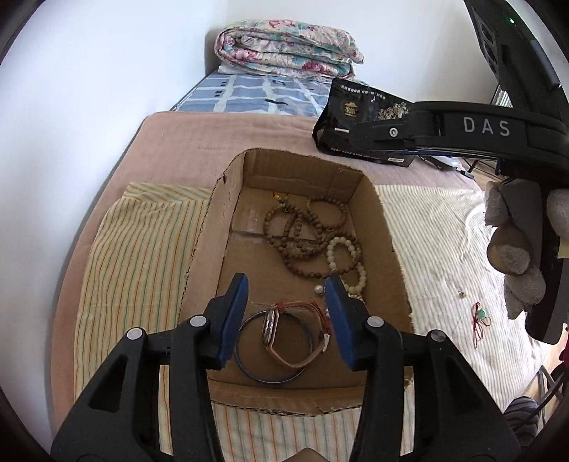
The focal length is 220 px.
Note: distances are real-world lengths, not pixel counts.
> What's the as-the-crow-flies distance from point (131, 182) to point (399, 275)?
373 millimeters
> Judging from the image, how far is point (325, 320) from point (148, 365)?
165 millimeters
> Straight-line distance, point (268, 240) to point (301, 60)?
1029 millimeters
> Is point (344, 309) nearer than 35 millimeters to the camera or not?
No
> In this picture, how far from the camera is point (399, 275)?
176 millimeters
